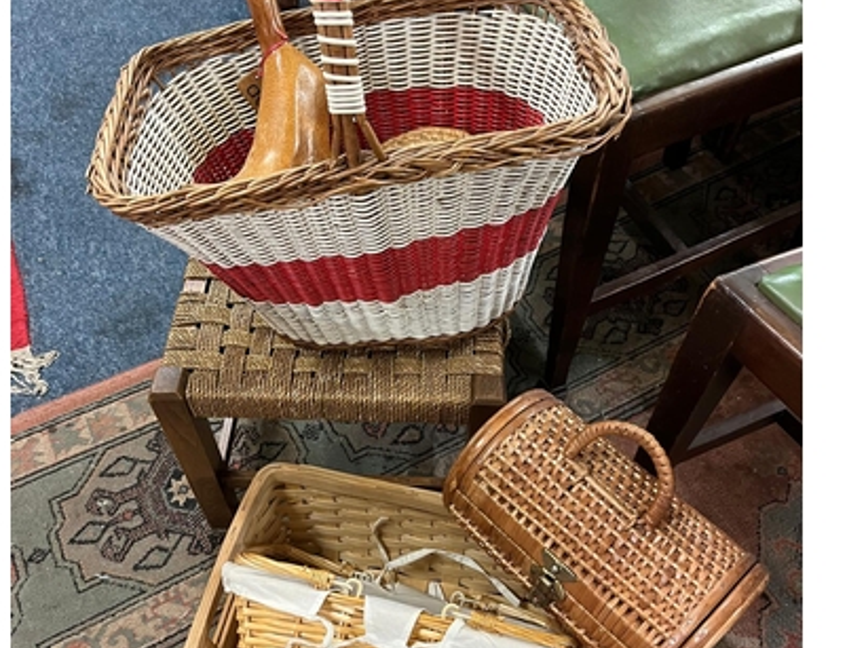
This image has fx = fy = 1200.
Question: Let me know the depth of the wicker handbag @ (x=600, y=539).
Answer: 105.7 cm

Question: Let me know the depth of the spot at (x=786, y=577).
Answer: 136.1 cm

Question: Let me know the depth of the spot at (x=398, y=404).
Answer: 111.9 cm

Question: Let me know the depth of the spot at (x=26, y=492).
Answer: 143.9 cm

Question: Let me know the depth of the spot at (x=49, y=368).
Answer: 154.1 cm

